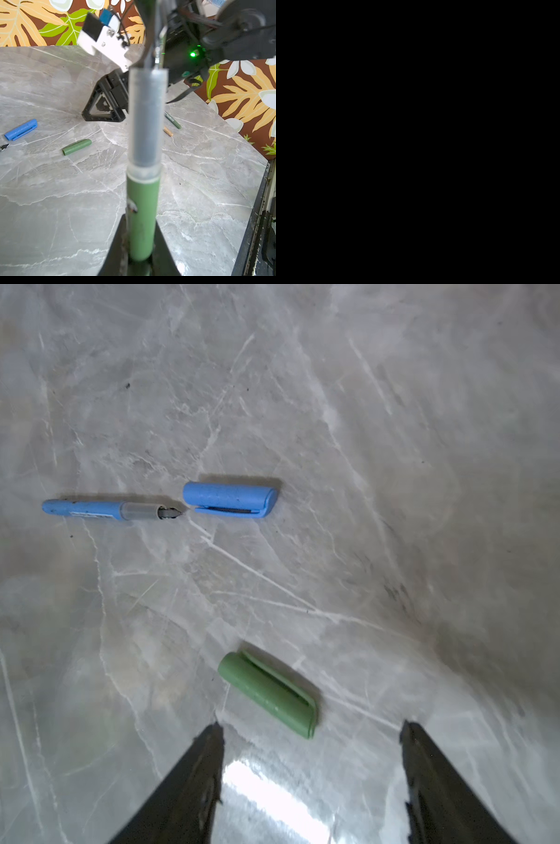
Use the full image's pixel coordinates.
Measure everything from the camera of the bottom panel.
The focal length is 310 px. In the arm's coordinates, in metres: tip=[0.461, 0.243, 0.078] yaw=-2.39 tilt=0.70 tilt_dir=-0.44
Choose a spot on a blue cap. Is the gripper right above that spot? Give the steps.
Blue cap: pixel (230, 499)
Going straight down, the gripper lands at: (348, 697)
Error right in the image ≈ -0.063 m
Error up in the image ≈ 0.098 m
Image right, in the arm's axes = (cos(yaw), sin(yaw)) = (cos(-2.39), sin(-2.39)) = (-0.731, -0.683)
Image up, in the arm's axes = (-sin(yaw), cos(yaw)) = (0.683, -0.731)
Move = error right * image right + error up * image up = -0.063 * (-0.731, -0.683) + 0.098 * (0.683, -0.731) = (0.113, -0.029) m
Target = tip + move = (0.461, 0.243) + (0.113, -0.029) = (0.574, 0.214) m
Length of the move = sqrt(0.113^2 + (-0.029)^2) = 0.117 m
Lined up (within 0.02 m)? 0.117 >= 0.02, so no
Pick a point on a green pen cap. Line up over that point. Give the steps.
Green pen cap: pixel (268, 694)
Going straight down, the gripper lands at: (348, 697)
Error right in the image ≈ -0.040 m
Error up in the image ≈ 0.000 m
Image right, in the arm's axes = (cos(yaw), sin(yaw)) = (cos(-2.39), sin(-2.39)) = (-0.731, -0.683)
Image up, in the arm's axes = (-sin(yaw), cos(yaw)) = (0.683, -0.731)
Move = error right * image right + error up * image up = -0.040 * (-0.731, -0.683) + 0.000 * (0.683, -0.731) = (0.029, 0.027) m
Target = tip + move = (0.461, 0.243) + (0.029, 0.027) = (0.490, 0.270) m
Length of the move = sqrt(0.029^2 + 0.027^2) = 0.040 m
Lined up before moving (within 0.02 m)? 0.040 >= 0.02, so no
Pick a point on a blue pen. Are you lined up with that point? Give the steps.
Blue pen: pixel (107, 510)
Going straight down, the gripper lands at: (348, 697)
Error right in the image ≈ -0.157 m
Error up in the image ≈ 0.100 m
Image right, in the arm's axes = (cos(yaw), sin(yaw)) = (cos(-2.39), sin(-2.39)) = (-0.731, -0.683)
Image up, in the arm's axes = (-sin(yaw), cos(yaw)) = (0.683, -0.731)
Move = error right * image right + error up * image up = -0.157 * (-0.731, -0.683) + 0.100 * (0.683, -0.731) = (0.183, 0.034) m
Target = tip + move = (0.461, 0.243) + (0.183, 0.034) = (0.644, 0.277) m
Length of the move = sqrt(0.183^2 + 0.034^2) = 0.186 m
Lined up (within 0.02 m)? 0.186 >= 0.02, so no
